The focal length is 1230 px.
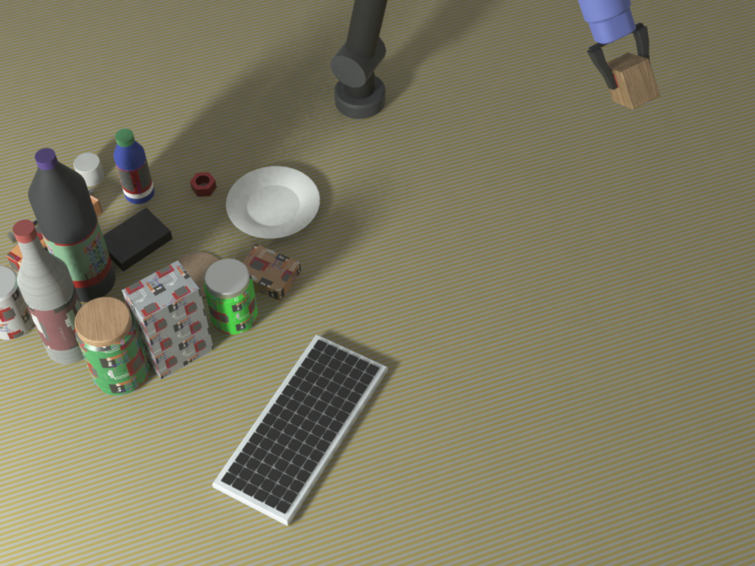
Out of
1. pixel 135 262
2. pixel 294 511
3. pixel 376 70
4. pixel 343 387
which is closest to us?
pixel 294 511

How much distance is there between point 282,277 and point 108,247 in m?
0.303

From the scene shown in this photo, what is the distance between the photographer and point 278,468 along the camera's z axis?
1.819 meters

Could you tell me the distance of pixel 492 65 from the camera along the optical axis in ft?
7.640

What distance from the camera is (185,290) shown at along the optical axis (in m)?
1.825

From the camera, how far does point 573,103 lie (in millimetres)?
2267

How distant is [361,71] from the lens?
215.2 cm

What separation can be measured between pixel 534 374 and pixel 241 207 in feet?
1.930

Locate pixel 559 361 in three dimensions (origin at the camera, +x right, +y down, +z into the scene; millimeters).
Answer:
(288, 124, 1940)

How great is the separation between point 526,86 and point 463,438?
0.757 metres

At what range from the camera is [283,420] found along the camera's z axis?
1.867m

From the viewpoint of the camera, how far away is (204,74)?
2329mm

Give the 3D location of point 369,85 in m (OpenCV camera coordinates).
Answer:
(-0.015, -0.357, 2.215)

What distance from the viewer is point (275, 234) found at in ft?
6.833

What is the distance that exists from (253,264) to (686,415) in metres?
0.730

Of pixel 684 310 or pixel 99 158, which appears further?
pixel 99 158

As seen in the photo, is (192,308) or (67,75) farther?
(67,75)
